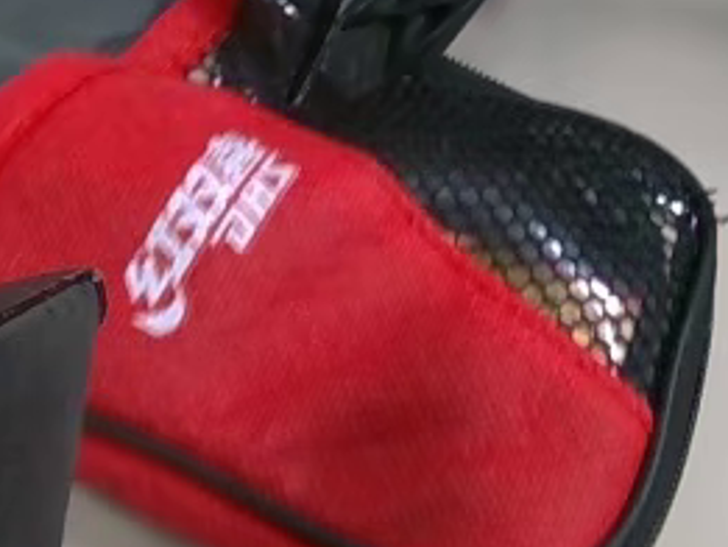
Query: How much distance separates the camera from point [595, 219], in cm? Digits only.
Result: 20.7
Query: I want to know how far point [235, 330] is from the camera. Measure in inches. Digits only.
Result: 7.0
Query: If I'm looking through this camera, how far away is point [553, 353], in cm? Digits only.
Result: 18.4
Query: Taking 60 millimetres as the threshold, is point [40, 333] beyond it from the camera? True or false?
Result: true
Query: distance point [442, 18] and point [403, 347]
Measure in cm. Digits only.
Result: 7.1
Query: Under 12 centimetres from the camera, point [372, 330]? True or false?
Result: false
